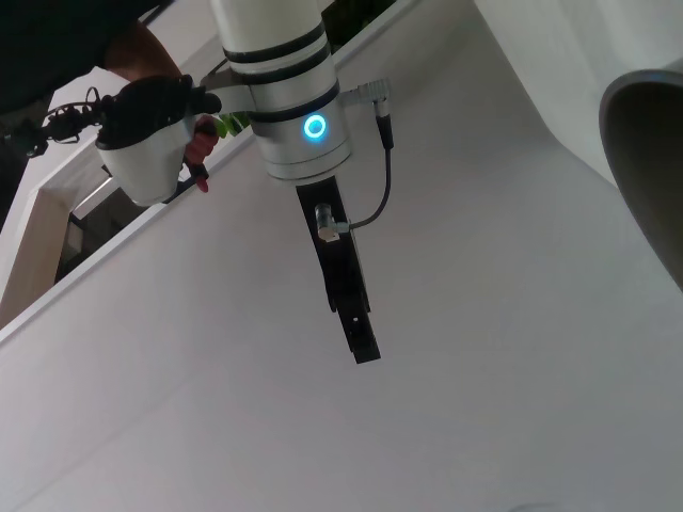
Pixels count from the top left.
the surface at (431, 140) depth value ... 34.4 inches
the surface at (443, 33) / the surface at (410, 322) distance ... 20.7 inches
Distance (the surface at (443, 47), the surface at (431, 140)) ... 7.9 inches
camera-to-surface at (443, 33) distance ... 39.9 inches
the surface at (439, 201) z distance from camera ... 31.4 inches
the surface at (76, 281) distance from viewpoint ... 48.7 inches
